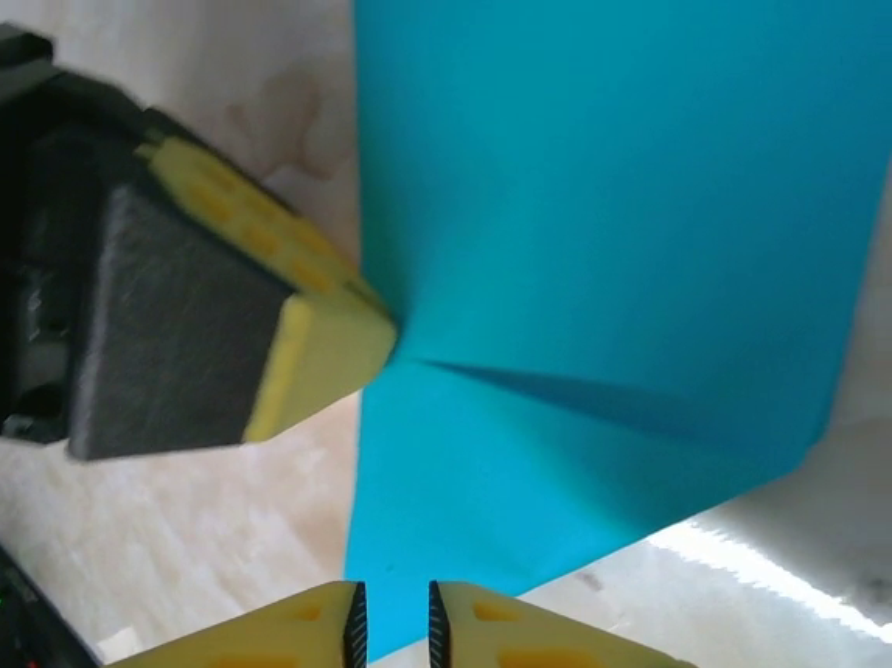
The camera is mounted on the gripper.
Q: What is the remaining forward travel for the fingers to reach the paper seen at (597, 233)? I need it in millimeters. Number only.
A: 41
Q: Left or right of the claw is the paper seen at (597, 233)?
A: right
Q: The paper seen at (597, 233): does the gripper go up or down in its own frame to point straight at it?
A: up
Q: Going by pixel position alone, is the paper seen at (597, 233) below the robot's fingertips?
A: no
